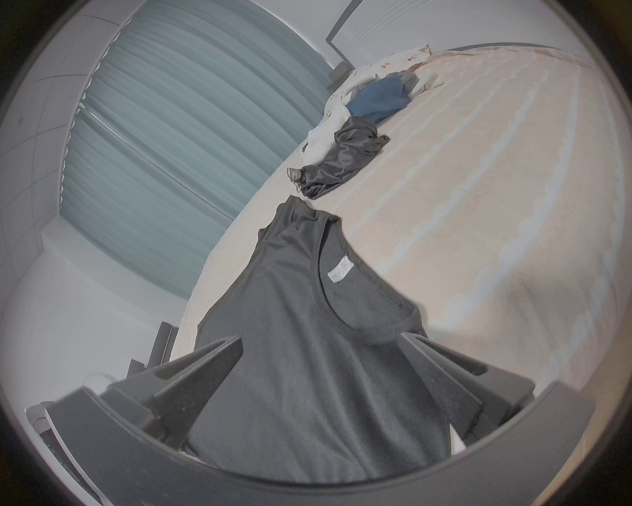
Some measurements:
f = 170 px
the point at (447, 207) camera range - 0.14 meters.
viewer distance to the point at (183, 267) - 1.87 meters.
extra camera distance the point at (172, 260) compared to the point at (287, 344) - 1.57 meters.
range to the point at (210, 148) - 1.24 meters.
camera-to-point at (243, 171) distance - 1.43 meters.
